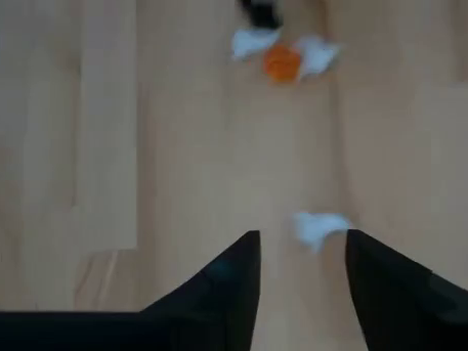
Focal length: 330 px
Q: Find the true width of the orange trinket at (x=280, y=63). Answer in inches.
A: Around 0.9 inches.
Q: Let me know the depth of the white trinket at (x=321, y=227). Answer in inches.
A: Around 7.5 inches.
